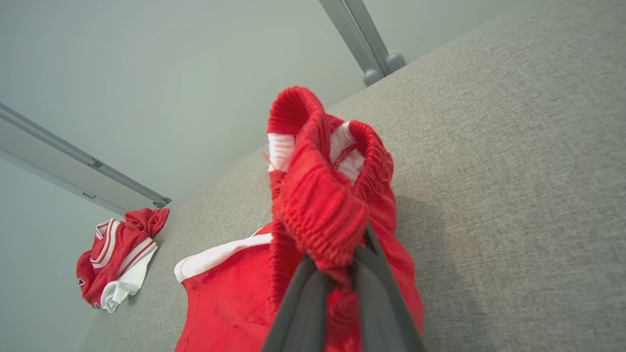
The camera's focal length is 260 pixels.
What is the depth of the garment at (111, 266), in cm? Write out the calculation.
True size ≈ 16.5 cm
Opposite edges: (95, 308), (134, 211)
Apparent size = √((134 - 95)² + (308 - 211)²) = 105 px
Depth = focal length × true size / apparent size = 260 × 16.5 / 105 = 40.9 cm
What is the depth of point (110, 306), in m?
0.38
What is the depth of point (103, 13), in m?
0.51
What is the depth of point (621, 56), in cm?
15.6
